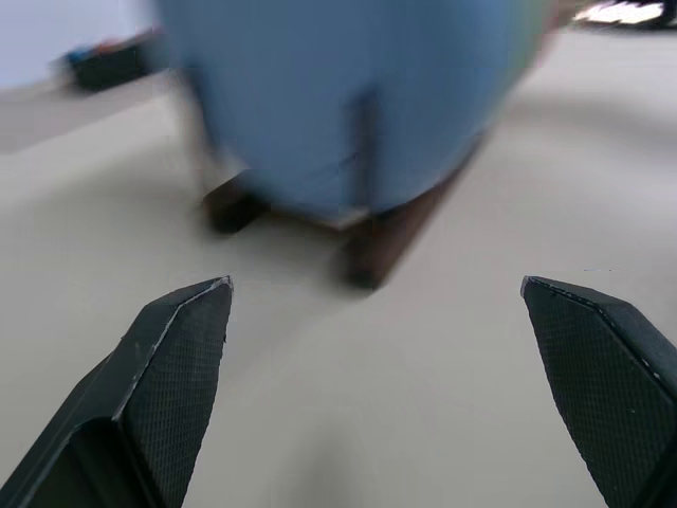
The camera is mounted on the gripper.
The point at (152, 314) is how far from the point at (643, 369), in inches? 3.1in
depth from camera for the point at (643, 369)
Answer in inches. 2.4in
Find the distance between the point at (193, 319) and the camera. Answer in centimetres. 7.8cm
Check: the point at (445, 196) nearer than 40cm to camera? Yes
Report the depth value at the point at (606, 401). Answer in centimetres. 7.0cm
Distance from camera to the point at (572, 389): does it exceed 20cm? No
